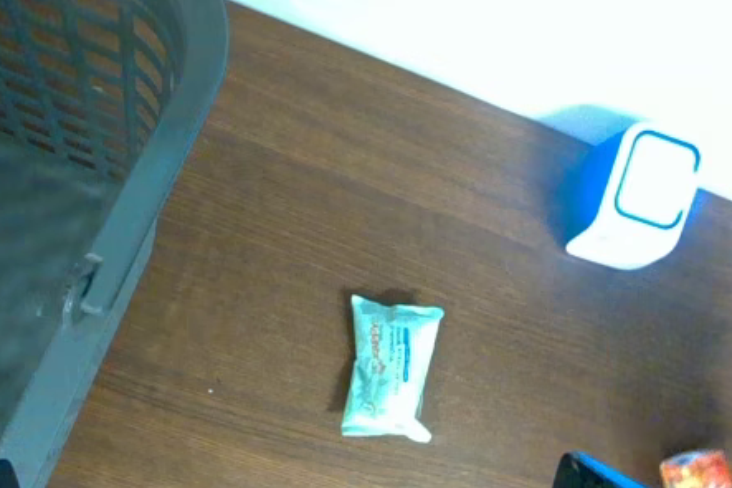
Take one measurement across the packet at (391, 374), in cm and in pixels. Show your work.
True span ~ 11.6 cm
Edges: (386, 434), (397, 307)
Span in pixels = sqrt((397 - 386)**2 + (434 - 307)**2) = 127 px
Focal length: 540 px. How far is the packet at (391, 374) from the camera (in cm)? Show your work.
Depth = focal length * true span / span in pixels = 540 * 11.6 / 127 = 49.3 cm
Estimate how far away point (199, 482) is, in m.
0.46
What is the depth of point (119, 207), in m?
0.21
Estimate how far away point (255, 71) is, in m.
0.55
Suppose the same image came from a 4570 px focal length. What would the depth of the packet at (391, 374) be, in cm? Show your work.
Depth = focal length * true span / span in pixels = 4570 * 11.6 / 127 = 417.4 cm
